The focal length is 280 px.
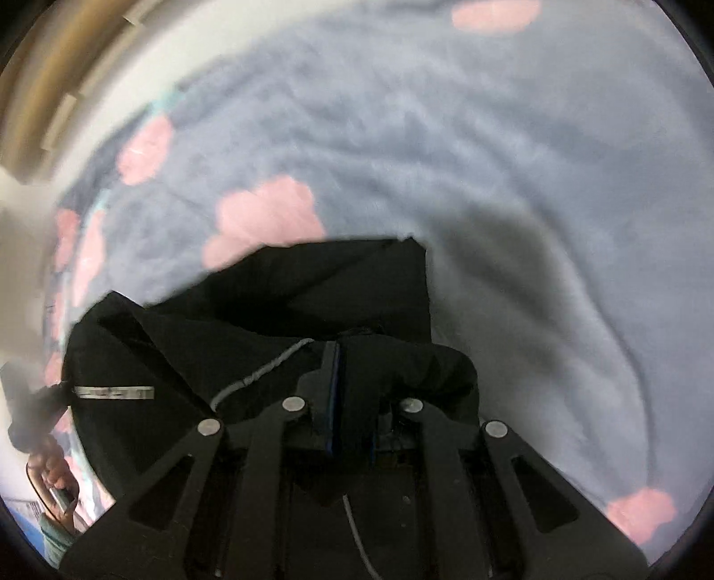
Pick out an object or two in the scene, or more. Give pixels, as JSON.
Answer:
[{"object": "pale drawcord", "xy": [263, 370]}]

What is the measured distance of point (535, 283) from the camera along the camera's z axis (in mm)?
183

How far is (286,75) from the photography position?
1.027 ft

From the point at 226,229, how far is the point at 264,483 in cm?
30.6

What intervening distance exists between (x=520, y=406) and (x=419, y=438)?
15.6 cm

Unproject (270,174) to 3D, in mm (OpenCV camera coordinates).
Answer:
(-97, -131, 292)

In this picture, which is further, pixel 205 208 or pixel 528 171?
pixel 205 208

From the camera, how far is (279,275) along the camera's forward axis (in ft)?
0.732

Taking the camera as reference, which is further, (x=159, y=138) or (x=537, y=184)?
(x=159, y=138)

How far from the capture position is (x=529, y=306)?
0.601 ft

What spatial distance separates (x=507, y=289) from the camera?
19.5cm

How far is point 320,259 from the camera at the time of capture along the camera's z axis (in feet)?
0.725

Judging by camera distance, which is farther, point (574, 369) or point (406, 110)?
point (406, 110)

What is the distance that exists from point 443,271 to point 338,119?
208mm

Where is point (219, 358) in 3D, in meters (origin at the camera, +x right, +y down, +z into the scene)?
(-0.077, 0.041, 0.142)

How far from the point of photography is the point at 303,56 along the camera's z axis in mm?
314

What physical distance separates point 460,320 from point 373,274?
7.8cm

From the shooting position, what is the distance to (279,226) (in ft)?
0.908
